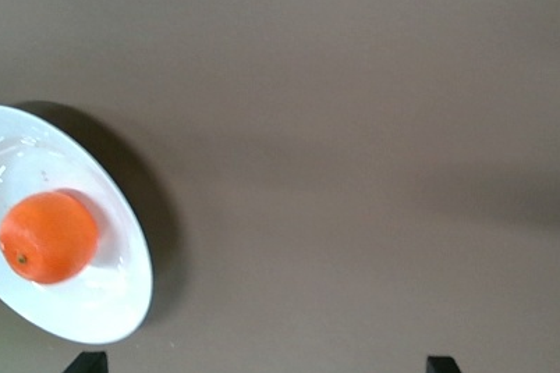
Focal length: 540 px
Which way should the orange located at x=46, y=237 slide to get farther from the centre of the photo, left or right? left
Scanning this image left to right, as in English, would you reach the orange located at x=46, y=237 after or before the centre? before
